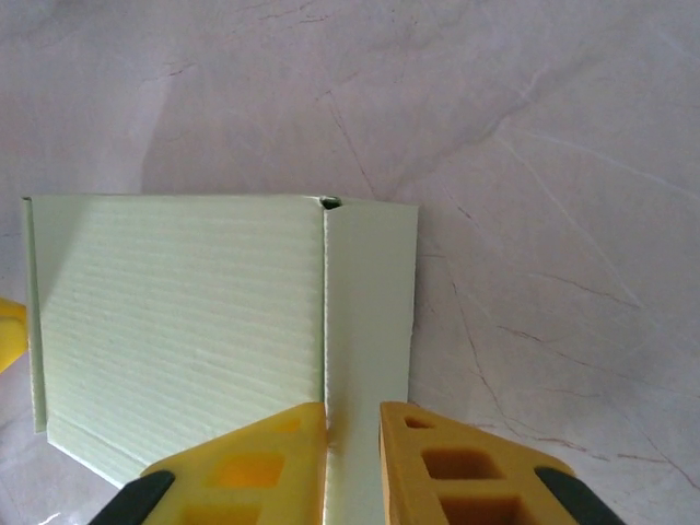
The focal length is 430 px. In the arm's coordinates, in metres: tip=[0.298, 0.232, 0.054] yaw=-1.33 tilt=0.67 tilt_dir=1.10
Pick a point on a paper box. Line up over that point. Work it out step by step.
Paper box: at (190, 317)
Where the gripper would land: (415, 381)
Offset right in the image ≈ -0.055 m
Offset up in the image ≈ 0.019 m
Image right, in the arm's axes = (cos(yaw), sin(yaw)) = (cos(-1.33), sin(-1.33)) = (0.238, -0.971)
Image up, in the arm's axes = (-sin(yaw), cos(yaw)) = (0.971, 0.238)
Move = offset right · image right + offset up · image up = -0.055 · (0.238, -0.971) + 0.019 · (0.971, 0.238) = (0.005, 0.058) m
Goal = tip + move = (0.298, 0.232) + (0.005, 0.058) = (0.303, 0.290) m
Length of the move = √(0.005² + 0.058²) = 0.058 m
Lined up before the move (within 0.02 m)? 0.058 ≥ 0.02, so no
